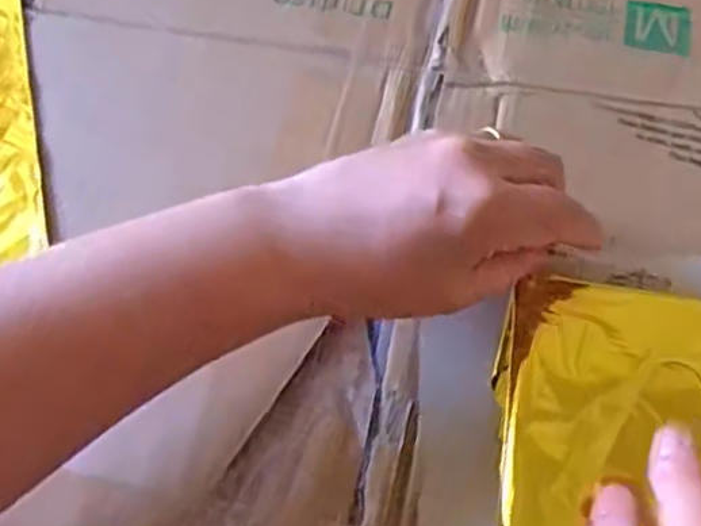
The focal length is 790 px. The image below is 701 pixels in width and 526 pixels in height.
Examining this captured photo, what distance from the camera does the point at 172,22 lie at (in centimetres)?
43.0

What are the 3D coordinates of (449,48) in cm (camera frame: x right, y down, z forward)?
(5.1, -11.1, 39.9)

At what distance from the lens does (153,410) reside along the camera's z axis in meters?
0.334

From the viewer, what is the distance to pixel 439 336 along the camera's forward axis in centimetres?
33.5

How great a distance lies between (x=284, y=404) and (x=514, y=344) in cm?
9.9

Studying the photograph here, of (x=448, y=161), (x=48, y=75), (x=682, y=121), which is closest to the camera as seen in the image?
(x=448, y=161)

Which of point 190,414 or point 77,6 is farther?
point 77,6

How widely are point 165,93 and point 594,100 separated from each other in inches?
8.43

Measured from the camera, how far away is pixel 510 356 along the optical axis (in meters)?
0.320

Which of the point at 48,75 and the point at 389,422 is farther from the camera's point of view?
the point at 48,75

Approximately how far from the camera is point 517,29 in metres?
0.401

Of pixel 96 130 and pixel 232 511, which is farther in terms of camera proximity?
pixel 96 130

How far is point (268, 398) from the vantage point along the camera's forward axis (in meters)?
0.335

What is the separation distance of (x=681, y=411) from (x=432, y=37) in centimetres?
22.3

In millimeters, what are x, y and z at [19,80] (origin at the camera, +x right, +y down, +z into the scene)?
(-168, -94, 420)

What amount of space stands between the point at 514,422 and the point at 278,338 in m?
0.104

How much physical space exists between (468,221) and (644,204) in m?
0.124

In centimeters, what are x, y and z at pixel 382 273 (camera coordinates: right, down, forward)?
(1.1, 0.4, 26.9)

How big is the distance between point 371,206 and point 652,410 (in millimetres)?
136

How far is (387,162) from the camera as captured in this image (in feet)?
0.937

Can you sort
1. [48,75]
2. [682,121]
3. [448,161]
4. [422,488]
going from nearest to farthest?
[448,161]
[422,488]
[682,121]
[48,75]

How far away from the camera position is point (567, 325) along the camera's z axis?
12.72 inches

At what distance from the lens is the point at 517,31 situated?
400mm
